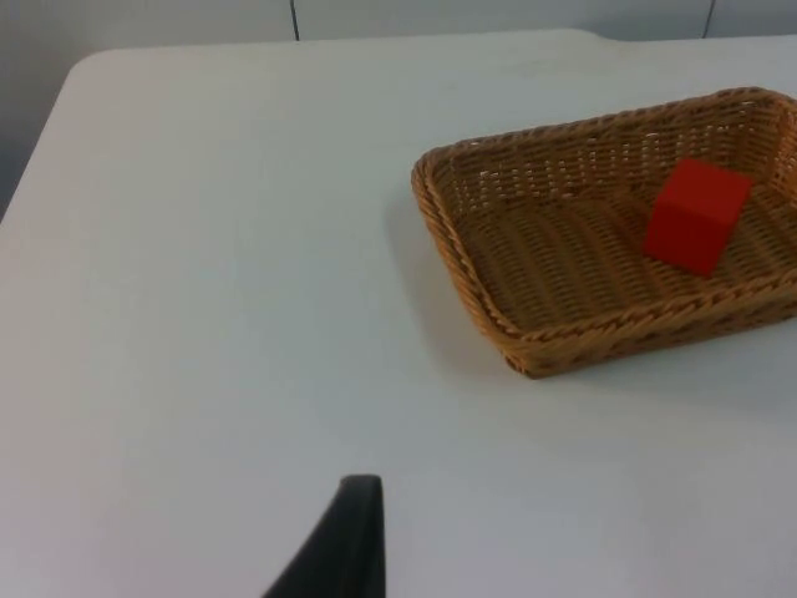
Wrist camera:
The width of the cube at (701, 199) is 5 cm.
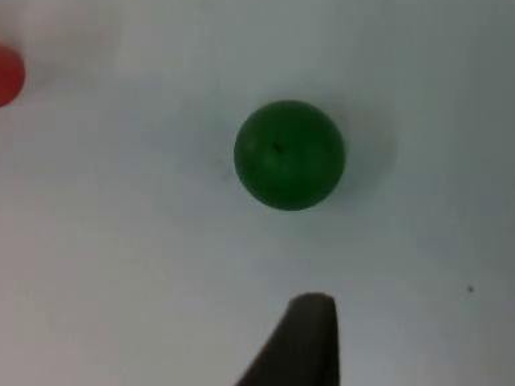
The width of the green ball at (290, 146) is 4 cm.
